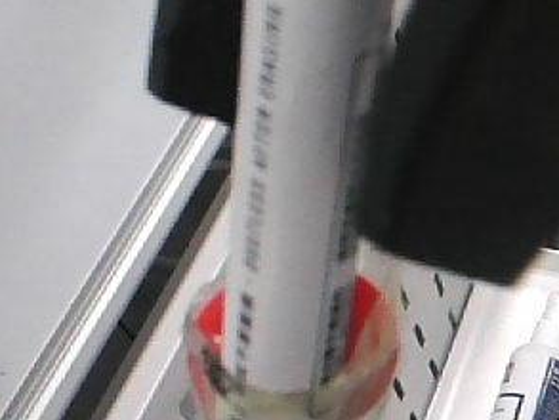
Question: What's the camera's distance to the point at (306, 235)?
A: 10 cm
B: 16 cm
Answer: A

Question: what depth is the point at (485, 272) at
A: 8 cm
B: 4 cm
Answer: A

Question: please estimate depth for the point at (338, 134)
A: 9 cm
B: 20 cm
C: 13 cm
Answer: A

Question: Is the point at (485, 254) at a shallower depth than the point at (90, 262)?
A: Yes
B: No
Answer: A

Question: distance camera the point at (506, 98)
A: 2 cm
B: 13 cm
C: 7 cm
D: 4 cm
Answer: C

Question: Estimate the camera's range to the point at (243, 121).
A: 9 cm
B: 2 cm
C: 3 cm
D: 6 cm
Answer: A

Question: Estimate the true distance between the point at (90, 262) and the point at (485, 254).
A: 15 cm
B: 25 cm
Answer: B

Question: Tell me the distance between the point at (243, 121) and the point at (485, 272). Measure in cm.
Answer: 3 cm

